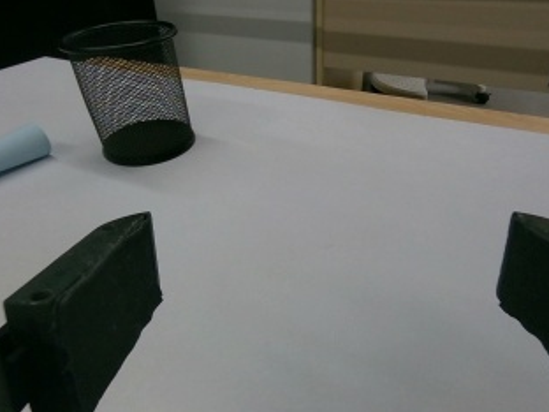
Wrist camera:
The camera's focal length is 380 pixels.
Query: What's the camera's distance to the spot at pixel <194, 44>? Answer in centimeters. Round it.
Result: 167 centimetres
Query: What's the camera's distance to the spot at pixel <497, 224>? Answer in centimeters. Round it.
Result: 24 centimetres
Query: What's the camera's distance to the spot at pixel <419, 64>? Answer in centimeters. Round it.
Result: 134 centimetres
Query: What's the camera's distance to the spot at pixel <465, 58>? Answer in centimeters. Round it.
Result: 125 centimetres
Query: What's the camera's distance to the spot at pixel <454, 353>? Answer in centimeters. Round it.
Result: 17 centimetres
